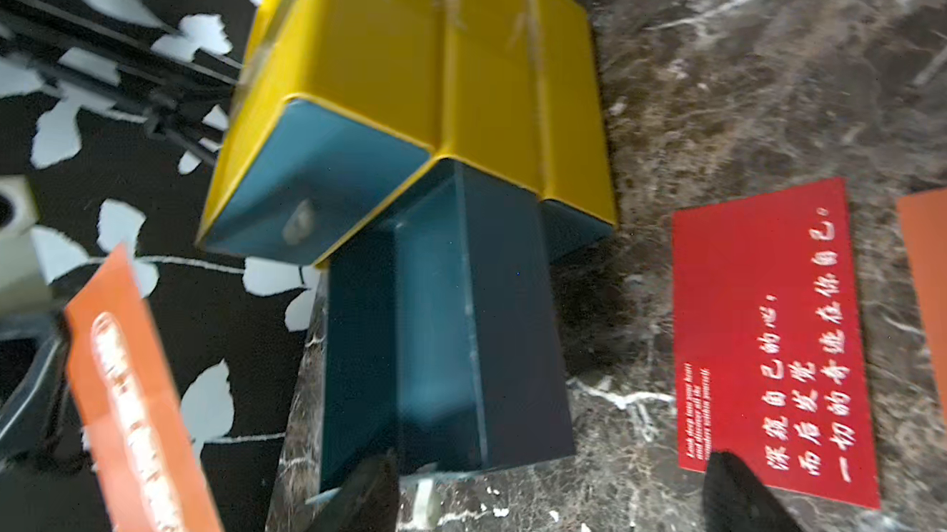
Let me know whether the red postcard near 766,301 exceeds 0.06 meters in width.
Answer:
Yes
